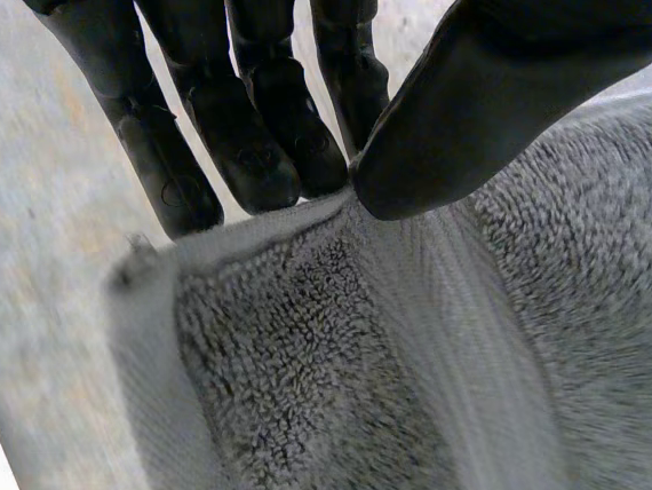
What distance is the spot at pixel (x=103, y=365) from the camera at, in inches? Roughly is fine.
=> Approx. 23 inches
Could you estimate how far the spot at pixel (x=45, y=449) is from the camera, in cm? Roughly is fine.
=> Approx. 56 centimeters
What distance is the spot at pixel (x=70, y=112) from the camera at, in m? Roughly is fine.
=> Approx. 0.60 meters
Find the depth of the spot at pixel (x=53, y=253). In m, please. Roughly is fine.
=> Approx. 0.58 meters
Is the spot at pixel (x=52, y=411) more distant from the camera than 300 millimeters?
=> Yes
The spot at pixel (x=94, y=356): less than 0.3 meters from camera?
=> No
